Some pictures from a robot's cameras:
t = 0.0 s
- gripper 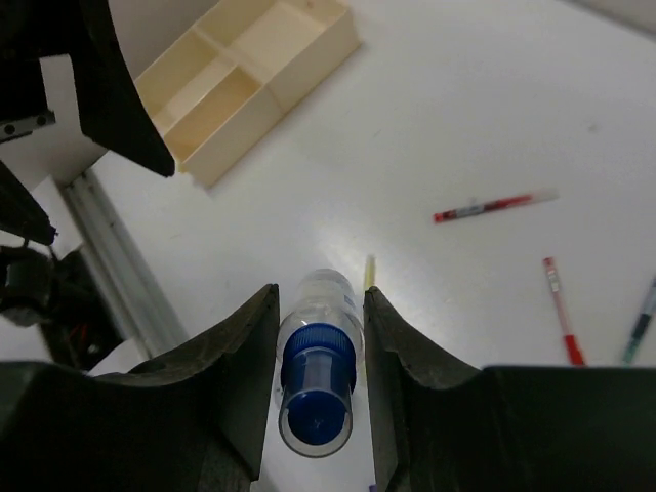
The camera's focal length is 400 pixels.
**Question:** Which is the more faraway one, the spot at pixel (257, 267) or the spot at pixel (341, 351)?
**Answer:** Comparing the spot at pixel (257, 267) with the spot at pixel (341, 351), the object at greater depth is the spot at pixel (257, 267).

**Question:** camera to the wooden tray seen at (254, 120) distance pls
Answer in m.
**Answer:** The distance from the camera to the wooden tray seen at (254, 120) is 0.593 metres.

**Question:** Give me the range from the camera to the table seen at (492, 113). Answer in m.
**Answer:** The table seen at (492, 113) is at a depth of 0.525 metres.

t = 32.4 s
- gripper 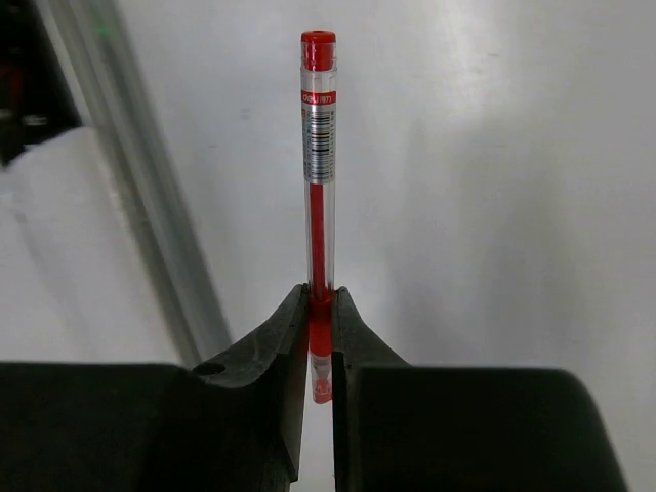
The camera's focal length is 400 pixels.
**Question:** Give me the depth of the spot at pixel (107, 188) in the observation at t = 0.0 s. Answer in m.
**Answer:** The camera's distance to the spot at pixel (107, 188) in the observation at t = 0.0 s comes out to 0.690 metres.

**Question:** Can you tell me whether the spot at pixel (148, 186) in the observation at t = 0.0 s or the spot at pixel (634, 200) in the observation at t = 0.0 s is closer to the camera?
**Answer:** Weighing the spot at pixel (148, 186) in the observation at t = 0.0 s against the spot at pixel (634, 200) in the observation at t = 0.0 s for camera distance, the nearer is the spot at pixel (634, 200) in the observation at t = 0.0 s.

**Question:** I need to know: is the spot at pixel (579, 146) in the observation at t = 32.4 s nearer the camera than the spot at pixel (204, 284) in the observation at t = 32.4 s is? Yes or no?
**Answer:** yes

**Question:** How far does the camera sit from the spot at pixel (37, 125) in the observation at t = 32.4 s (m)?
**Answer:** The z-distance from the camera to the spot at pixel (37, 125) in the observation at t = 32.4 s is 0.370 metres.

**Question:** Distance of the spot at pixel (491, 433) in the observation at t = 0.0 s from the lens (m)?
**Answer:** Relative to the camera, the spot at pixel (491, 433) in the observation at t = 0.0 s sits at a depth of 0.035 metres.

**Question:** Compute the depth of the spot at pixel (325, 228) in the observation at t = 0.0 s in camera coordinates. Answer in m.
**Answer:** Seen from the camera, the spot at pixel (325, 228) in the observation at t = 0.0 s lies at a depth of 0.535 metres.

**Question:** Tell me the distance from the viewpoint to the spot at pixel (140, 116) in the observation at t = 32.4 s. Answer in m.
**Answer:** Along the camera's viewing axis, the spot at pixel (140, 116) in the observation at t = 32.4 s is 0.344 metres out.

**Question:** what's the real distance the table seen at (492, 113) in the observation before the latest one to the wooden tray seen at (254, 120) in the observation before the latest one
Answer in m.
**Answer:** A straight line from the table seen at (492, 113) in the observation before the latest one to the wooden tray seen at (254, 120) in the observation before the latest one would be 0.333 metres long.

